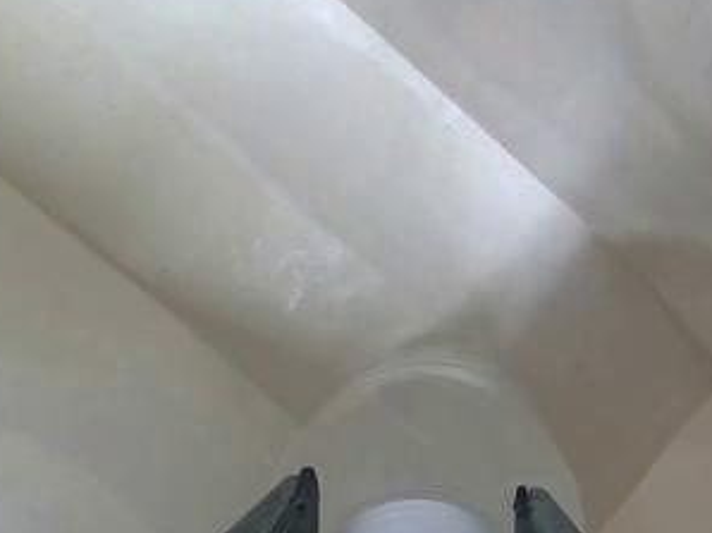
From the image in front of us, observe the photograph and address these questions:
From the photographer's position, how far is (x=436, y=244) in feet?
1.063

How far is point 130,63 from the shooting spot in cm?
33.4

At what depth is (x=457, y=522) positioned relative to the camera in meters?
0.127

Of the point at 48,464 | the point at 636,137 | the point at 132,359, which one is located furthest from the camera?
the point at 132,359

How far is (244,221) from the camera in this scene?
1.081 ft

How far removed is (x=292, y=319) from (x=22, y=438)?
0.480 ft

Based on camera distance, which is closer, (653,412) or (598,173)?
(598,173)

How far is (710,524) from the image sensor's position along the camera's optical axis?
0.237m

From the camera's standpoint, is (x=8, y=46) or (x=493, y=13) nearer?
(x=493, y=13)

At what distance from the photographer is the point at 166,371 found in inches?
10.99

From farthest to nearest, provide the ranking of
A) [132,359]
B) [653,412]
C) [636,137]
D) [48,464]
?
1. [653,412]
2. [132,359]
3. [636,137]
4. [48,464]

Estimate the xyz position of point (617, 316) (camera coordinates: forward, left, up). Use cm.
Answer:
(31.8, -9.0, -1.7)

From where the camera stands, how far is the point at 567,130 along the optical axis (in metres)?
0.276

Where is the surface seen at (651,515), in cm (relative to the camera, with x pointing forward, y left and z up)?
(27.4, -9.1, -7.6)

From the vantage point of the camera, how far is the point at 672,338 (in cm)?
31.5

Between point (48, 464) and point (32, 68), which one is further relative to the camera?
point (32, 68)

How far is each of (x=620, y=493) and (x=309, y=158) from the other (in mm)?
158

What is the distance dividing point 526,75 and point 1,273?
0.508ft

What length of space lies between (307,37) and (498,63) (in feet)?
0.263

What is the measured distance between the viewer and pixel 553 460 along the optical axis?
31.7 cm

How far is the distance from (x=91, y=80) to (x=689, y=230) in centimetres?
20.3

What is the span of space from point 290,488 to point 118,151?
221 millimetres

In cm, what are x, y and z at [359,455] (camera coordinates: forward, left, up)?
(32.1, -0.1, -6.5)
